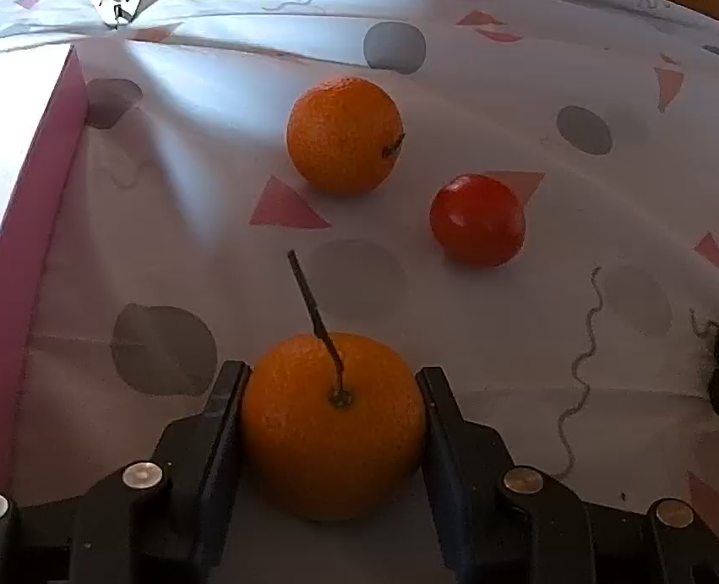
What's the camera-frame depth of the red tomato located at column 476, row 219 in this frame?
6.0 in.

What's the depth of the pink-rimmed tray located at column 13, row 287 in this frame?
4.3 in.

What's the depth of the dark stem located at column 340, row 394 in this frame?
3.8 in.

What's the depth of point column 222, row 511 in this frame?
3.3 in.

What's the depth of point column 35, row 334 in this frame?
4.8 in.

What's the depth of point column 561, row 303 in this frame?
6.3 in.

